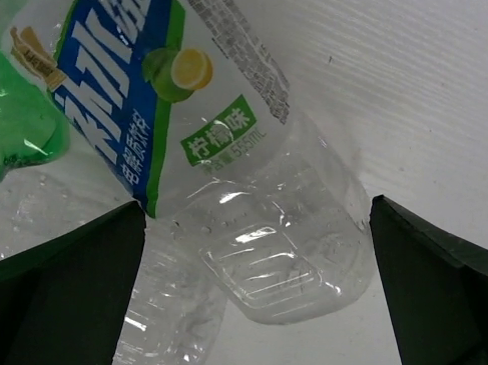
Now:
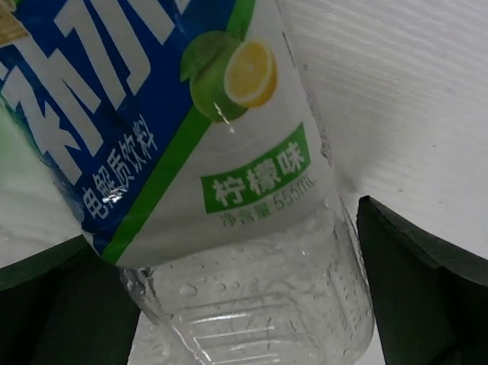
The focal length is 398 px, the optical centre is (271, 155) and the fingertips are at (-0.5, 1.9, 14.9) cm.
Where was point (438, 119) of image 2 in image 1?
[433, 108]
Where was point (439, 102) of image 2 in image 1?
[434, 93]
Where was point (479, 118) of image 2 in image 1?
[467, 109]
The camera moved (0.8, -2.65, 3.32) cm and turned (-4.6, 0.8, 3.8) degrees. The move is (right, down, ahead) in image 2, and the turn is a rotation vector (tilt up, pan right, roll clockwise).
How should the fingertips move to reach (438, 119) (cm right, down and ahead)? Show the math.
Same point in image 1: (433, 108)
Lens distortion: small
Without the rotation = (433, 108) rotated by (4.6, -0.8, -3.8) degrees = (424, 65)
Disparity in y = 65 − 119 = -54 px
Pixels from centre = 65 − 155 = -90 px
Depth = (focal length × move down − pixels from centre × move ahead) / disparity = (398 × (-2.65) − (-90) × 3.32) / (-54) = (-1054.7 − (-298.8)) / (-54) = -755.9 / (-54) = 14.0 cm
Right of the camera = (x − centre x) × depth / focal length = (438 − 271) × 14.0 / 398 = 5.9 cm
Down from the camera = (y − centre y) × depth / focal length = (119 − 155) × 14.0 / 398 = -1.3 cm
Offset = (right, down, depth) − fingertips = (5.9, -1.3, 14.0) − (-0.5, 1.9, 14.9) = (6.4, -3.2, -0.9) cm
Between the fingers? no
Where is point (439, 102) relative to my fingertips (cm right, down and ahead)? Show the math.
Same point in image 1: (434, 93)
Lens distortion: small
Without the rotation = (434, 93) rotated by (4.6, -0.8, -3.8) degrees = (425, 50)
Disparity in y = 50 − 102 = -52 px
Pixels from centre = 50 − 155 = -105 px
Depth = (focal length × move down − pixels from centre × move ahead) / disparity = (398 × (-2.65) − (-105) × 3.32) / (-52) = (-1054.7 − (-348.6)) / (-52) = -706.1 / (-52) = 13.6 cm
Right of the camera = (x − centre x) × depth / focal length = (439 − 271) × 13.6 / 398 = 5.7 cm
Down from the camera = (y − centre y) × depth / focal length = (102 − 155) × 13.6 / 398 = -1.8 cm
Offset = (right, down, depth) − fingertips = (5.7, -1.8, 13.6) − (-0.5, 1.9, 14.9) = (6.2, -3.7, -1.3) cm
Between the fingers? no
